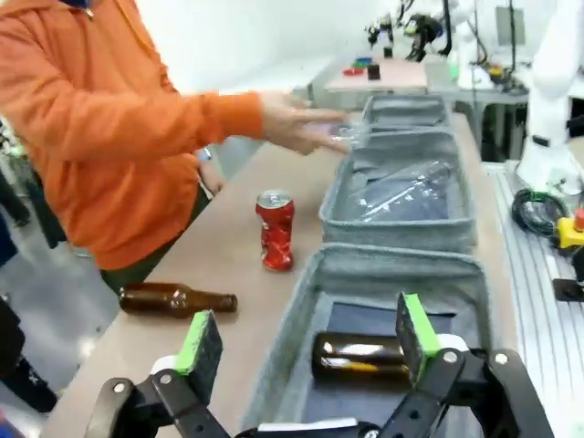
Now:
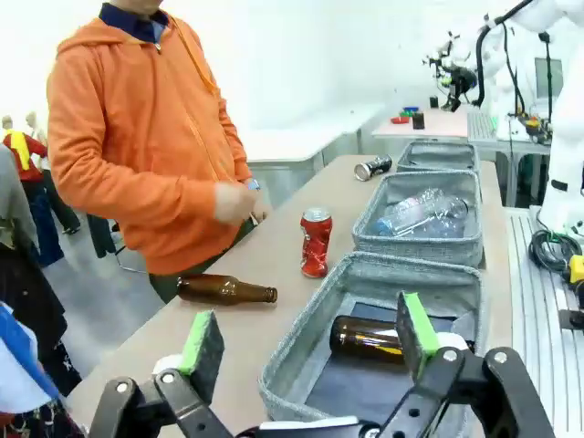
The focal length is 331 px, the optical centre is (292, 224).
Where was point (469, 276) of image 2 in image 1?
[468, 266]
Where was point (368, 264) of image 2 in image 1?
[344, 257]
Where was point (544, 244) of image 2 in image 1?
[527, 203]
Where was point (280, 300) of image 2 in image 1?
[241, 307]
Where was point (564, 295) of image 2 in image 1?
[555, 261]
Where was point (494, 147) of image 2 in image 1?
[455, 96]
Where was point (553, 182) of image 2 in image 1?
[534, 137]
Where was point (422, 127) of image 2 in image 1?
[378, 78]
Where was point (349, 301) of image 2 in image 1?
[326, 302]
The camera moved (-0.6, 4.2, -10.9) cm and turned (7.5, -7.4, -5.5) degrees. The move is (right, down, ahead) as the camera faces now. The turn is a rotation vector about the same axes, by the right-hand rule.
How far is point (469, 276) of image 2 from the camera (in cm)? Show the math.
Same point in image 1: (468, 266)
Lens distortion: too large to triangulate
Depth ≈ 43.1 cm
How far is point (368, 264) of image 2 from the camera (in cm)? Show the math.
Same point in image 1: (344, 257)
Lens distortion: small
Corrected for the turn = (344, 257) rotated by (-7.5, 7.4, 5.5) degrees = (385, 310)
Shift in y = 310 − 264 = 46 px
Pixels from centre = 310 − 224 = 86 px
Depth = (focal length × move down − pixels from centre × move ahead) ÷ shift = (331 × 4.2 − 86 × (-10.9)) ÷ 46 = (1390.2 − (-937.4)) ÷ 46 = 2327.6 ÷ 46 = 50.6 cm
